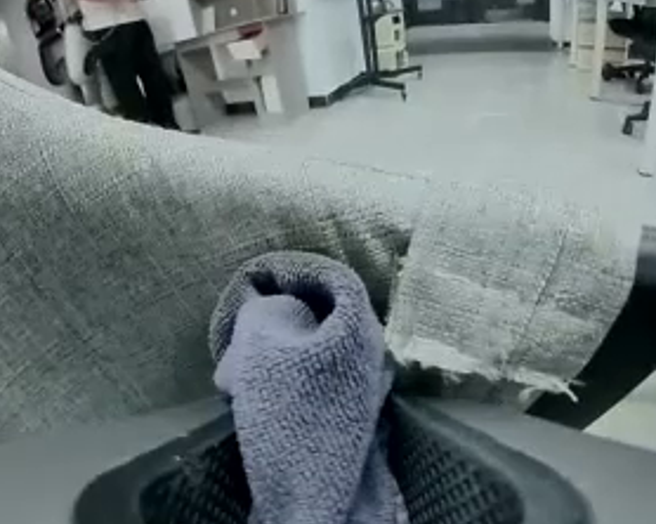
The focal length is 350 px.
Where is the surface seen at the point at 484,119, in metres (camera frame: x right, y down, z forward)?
(0.956, -0.850, 1.949)

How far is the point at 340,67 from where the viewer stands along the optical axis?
2.793 metres

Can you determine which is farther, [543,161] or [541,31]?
[541,31]

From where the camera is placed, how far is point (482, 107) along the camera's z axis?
6.927 ft

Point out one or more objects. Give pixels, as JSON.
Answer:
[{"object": "bunched blue-grey cloth", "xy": [310, 459]}]

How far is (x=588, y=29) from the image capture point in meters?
2.344

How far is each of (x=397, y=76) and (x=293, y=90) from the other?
1236mm

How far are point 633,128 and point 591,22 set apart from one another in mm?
1679

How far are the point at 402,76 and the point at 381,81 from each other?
68.0cm

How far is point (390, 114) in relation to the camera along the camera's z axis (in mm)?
2287

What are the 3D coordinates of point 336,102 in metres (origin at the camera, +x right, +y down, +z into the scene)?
(0.066, -1.310, 2.765)

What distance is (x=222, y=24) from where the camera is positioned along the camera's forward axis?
2475mm

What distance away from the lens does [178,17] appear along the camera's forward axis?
254.6cm

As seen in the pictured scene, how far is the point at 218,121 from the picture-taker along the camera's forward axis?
9.609ft

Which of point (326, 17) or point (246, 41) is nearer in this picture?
point (246, 41)

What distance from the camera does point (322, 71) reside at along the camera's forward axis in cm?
254.6

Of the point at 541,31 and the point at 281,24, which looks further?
the point at 541,31

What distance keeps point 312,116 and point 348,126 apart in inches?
18.13
